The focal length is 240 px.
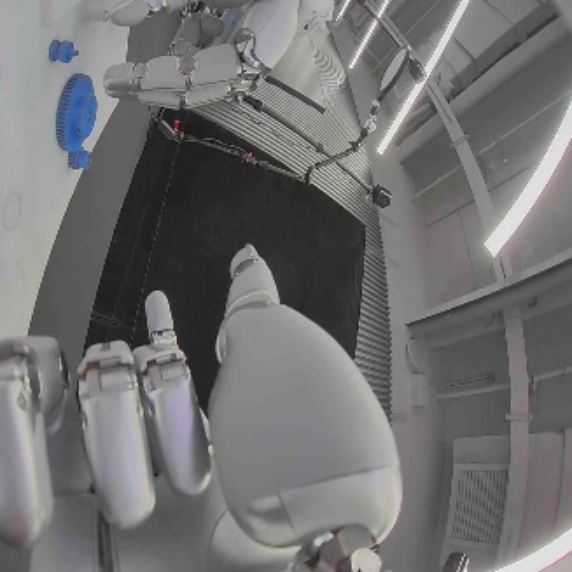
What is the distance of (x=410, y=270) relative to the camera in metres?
2.43

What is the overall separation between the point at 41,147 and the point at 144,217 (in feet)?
2.78

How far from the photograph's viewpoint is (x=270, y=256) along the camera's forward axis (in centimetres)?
114.4

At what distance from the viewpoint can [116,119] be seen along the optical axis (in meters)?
0.29

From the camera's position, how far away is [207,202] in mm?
987

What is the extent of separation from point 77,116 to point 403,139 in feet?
12.54

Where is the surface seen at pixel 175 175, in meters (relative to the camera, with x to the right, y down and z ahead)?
(-0.461, -0.398, 0.915)

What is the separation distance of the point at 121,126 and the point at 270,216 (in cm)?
86.1

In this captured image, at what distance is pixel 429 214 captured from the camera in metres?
2.81

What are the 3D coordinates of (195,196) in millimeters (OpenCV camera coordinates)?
(-385, -322, 958)

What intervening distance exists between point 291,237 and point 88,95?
1107 mm

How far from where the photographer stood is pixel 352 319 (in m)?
1.48

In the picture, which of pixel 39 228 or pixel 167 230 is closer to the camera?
pixel 39 228

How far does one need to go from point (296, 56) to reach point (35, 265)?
0.83 metres

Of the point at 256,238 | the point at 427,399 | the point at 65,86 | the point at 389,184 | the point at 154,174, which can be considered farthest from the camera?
the point at 389,184

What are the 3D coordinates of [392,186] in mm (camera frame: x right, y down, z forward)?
(1306, -956, 2686)

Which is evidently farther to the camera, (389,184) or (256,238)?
(389,184)

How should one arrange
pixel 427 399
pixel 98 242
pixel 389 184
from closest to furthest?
pixel 98 242
pixel 427 399
pixel 389 184

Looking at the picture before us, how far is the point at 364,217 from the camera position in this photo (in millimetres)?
2063

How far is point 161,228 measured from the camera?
0.87 m

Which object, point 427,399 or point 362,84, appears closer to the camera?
point 427,399

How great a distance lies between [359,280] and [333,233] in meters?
0.32

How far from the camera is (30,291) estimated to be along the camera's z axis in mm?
133
